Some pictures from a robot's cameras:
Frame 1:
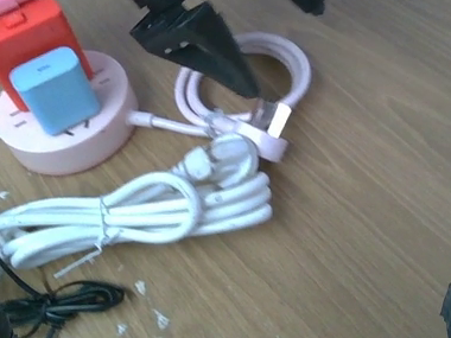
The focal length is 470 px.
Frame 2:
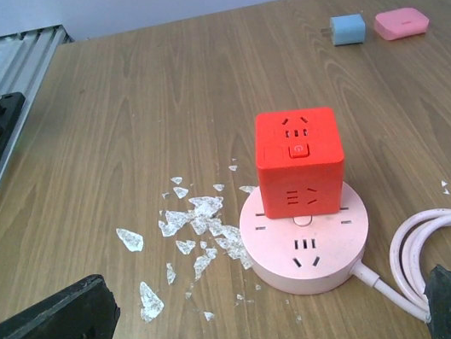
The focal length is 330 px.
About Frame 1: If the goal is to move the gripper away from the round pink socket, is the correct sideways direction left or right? right
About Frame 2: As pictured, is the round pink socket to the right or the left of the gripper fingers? right
